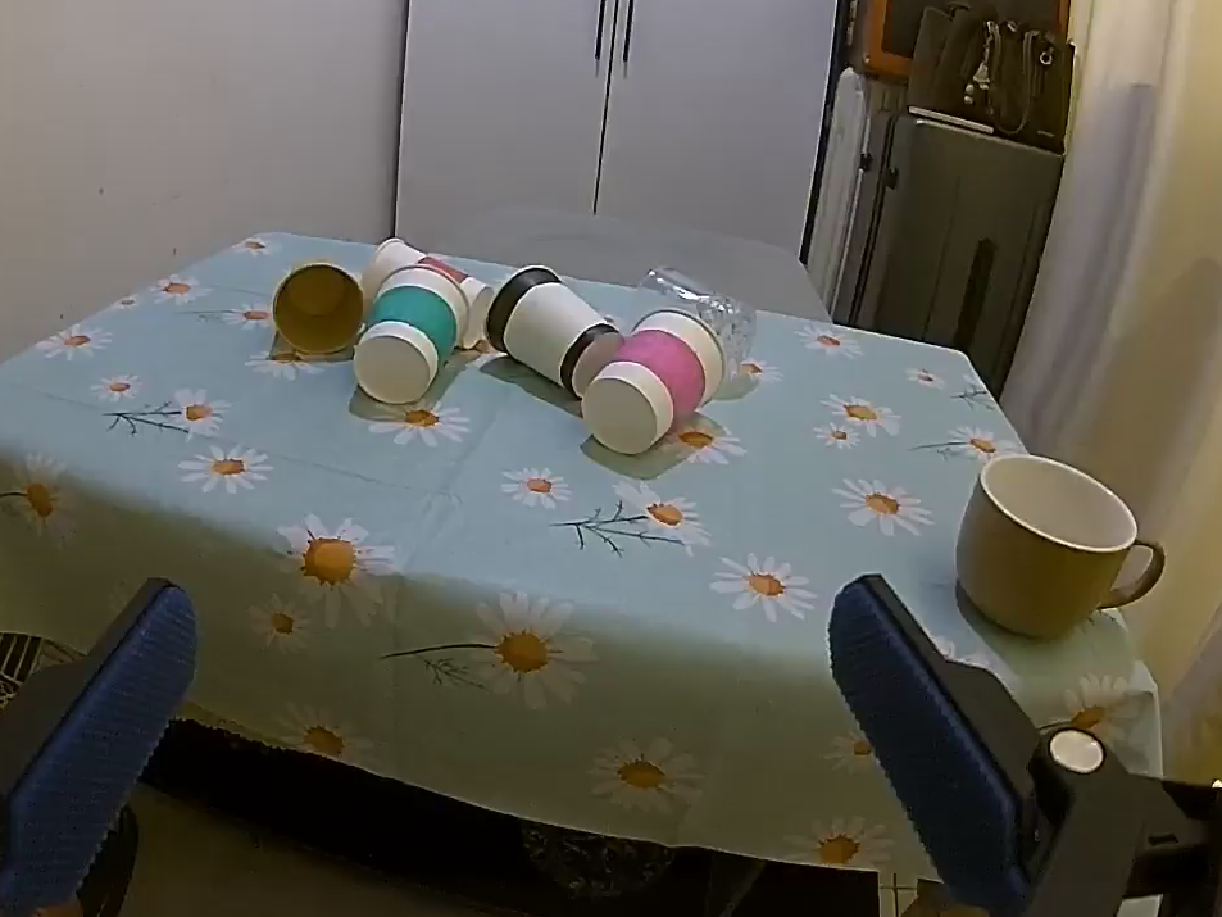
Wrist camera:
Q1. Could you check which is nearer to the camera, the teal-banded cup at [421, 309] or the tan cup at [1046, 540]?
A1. tan cup

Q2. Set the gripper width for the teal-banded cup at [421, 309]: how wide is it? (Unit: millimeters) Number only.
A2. 62

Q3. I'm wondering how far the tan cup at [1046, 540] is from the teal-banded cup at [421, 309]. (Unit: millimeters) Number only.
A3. 412

